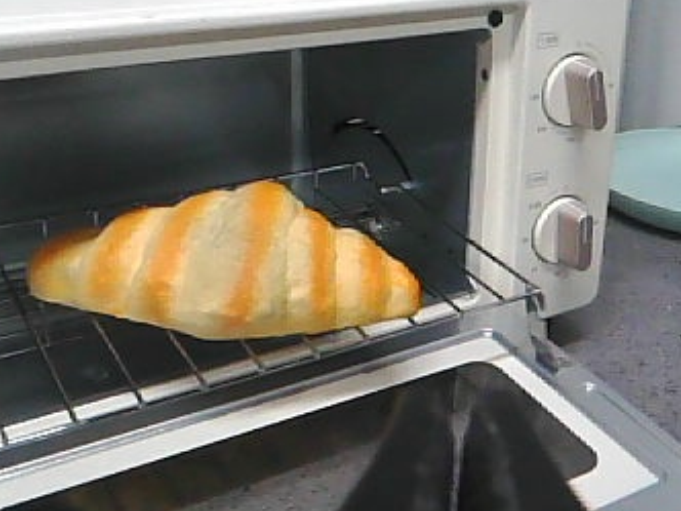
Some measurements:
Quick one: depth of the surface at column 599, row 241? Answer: 50.6cm, roughly.
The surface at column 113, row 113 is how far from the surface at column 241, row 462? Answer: Around 20.1cm.
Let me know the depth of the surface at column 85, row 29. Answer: Its depth is about 35.4cm.
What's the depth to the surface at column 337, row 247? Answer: It's about 40.5cm away.
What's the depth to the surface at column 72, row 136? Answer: Roughly 54.8cm.
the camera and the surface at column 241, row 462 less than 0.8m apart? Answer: yep
